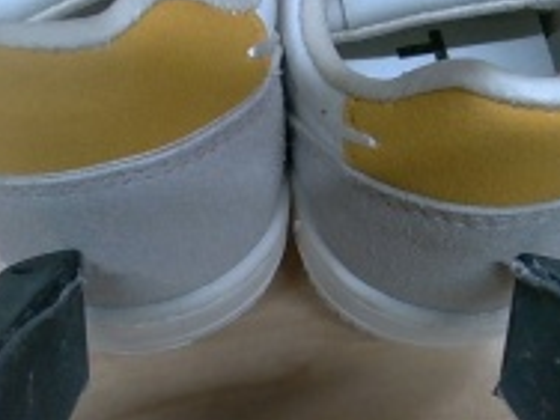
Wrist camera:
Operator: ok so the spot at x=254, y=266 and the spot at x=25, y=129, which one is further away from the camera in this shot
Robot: spot at x=254, y=266
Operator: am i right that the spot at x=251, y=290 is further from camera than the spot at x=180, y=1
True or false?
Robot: true
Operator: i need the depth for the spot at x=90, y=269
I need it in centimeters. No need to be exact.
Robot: 9
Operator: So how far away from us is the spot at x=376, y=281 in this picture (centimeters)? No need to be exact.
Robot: 10
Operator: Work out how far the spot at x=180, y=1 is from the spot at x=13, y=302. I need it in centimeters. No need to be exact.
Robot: 4
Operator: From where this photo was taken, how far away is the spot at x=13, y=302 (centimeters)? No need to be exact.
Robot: 7
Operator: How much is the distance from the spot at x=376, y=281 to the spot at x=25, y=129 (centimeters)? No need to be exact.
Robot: 6
